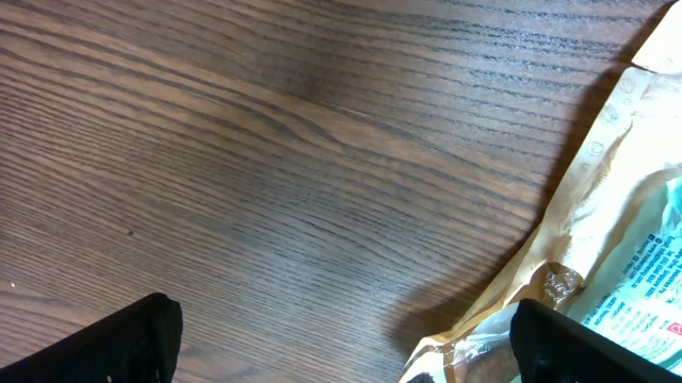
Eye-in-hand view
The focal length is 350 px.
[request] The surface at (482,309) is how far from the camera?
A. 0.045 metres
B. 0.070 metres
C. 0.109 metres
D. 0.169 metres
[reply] D
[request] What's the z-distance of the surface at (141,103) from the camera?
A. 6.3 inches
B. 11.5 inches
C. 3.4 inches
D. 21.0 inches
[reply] A
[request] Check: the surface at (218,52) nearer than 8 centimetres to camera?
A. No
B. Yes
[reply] A
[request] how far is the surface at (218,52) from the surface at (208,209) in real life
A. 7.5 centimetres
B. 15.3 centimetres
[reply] A
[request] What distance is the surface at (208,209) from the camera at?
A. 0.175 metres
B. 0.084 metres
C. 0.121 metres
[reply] A
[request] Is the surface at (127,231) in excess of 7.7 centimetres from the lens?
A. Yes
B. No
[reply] A
